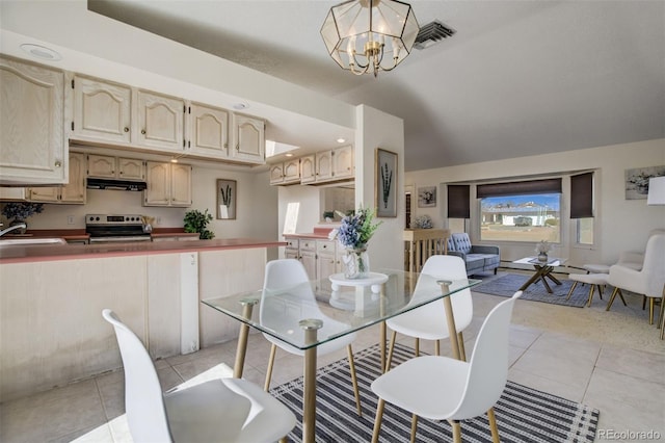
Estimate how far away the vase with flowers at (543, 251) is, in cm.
484.0
